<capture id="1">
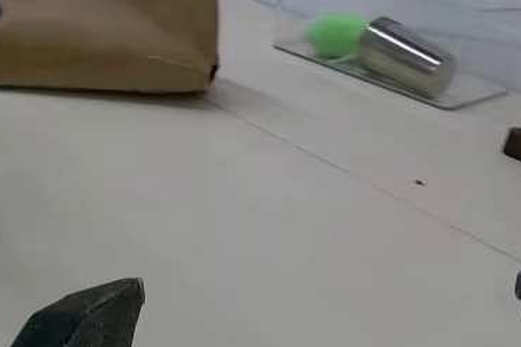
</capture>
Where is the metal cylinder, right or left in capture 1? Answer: right
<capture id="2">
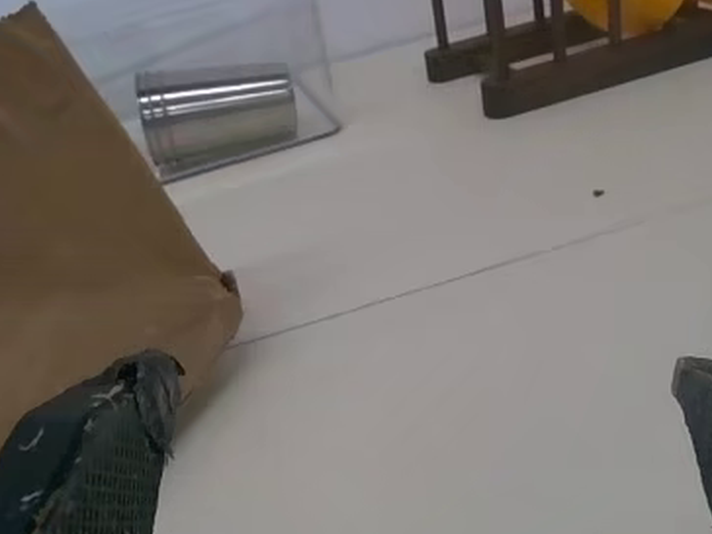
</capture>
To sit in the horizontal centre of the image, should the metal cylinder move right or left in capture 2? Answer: right
